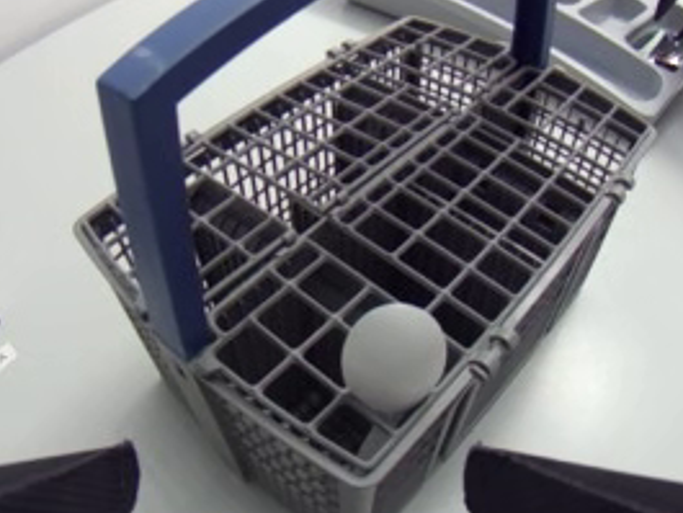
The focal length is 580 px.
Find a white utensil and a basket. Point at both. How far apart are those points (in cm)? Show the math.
White utensil: pixel (398, 357), depth ≈ 14.2 cm
Basket: pixel (351, 176), depth ≈ 21.5 cm
Offset across the image ≈ 6.2 cm
Depth offset = 21.5 - 14.2 = 7.3 cm
Distance = √(offset across the image² + depth offset²) = √(6.2² + 7.3²) = 9.6 cm
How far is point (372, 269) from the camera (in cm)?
19.5
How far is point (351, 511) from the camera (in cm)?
18.2
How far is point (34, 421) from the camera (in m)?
0.298
